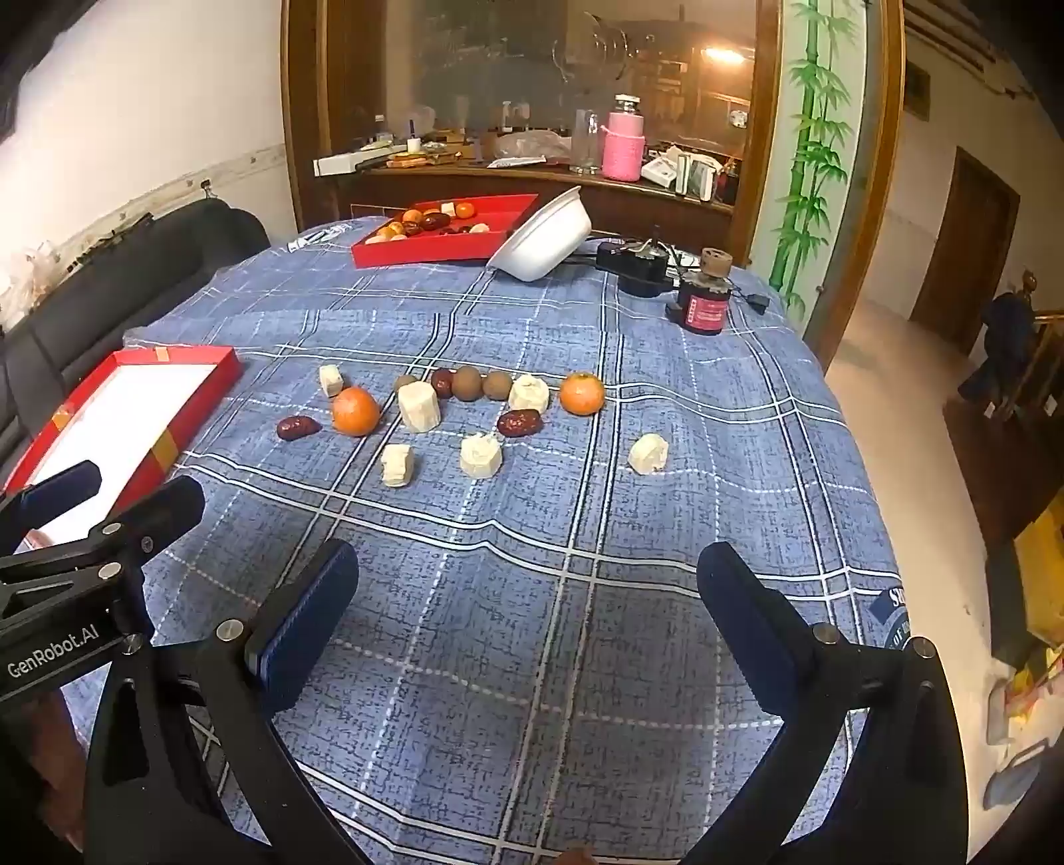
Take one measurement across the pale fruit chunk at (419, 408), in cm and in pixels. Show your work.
Real size ≈ 3.6 cm
Edge pixels: (413, 382), (424, 431)
Size in pixels = √((424 - 413)² + (431 - 382)²) = 50 px
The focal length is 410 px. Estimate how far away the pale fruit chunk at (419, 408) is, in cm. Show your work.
Distance from the camera = focal length × real size / size in pixels = 410 × 3.6 / 50 = 29.5 cm
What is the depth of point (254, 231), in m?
1.096
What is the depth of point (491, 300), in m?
0.438
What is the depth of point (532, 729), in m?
0.144
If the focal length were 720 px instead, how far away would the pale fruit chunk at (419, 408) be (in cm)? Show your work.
Distance from the camera = focal length × real size / size in pixels = 720 × 3.6 / 50 = 51.8 cm
